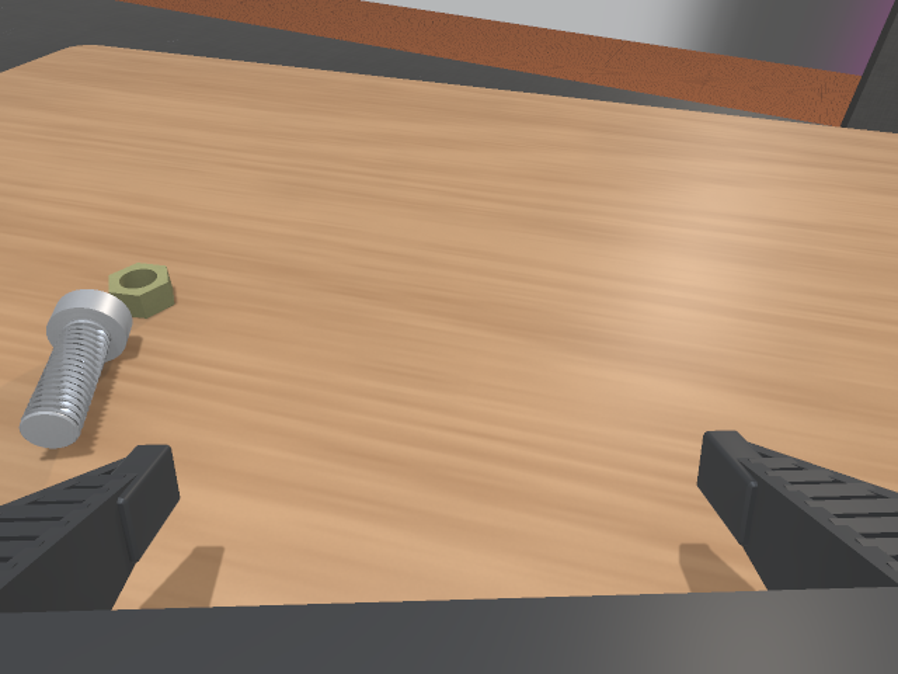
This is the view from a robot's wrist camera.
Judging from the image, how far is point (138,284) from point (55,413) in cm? 6.6
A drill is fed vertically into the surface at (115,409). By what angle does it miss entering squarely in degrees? 0
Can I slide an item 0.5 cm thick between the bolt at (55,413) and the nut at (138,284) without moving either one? yep
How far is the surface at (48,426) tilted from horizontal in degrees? 90
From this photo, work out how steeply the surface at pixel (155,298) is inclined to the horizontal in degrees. 89
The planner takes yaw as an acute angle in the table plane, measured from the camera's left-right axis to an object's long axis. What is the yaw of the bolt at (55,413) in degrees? 79
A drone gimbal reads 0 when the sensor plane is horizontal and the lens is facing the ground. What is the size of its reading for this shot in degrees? 51
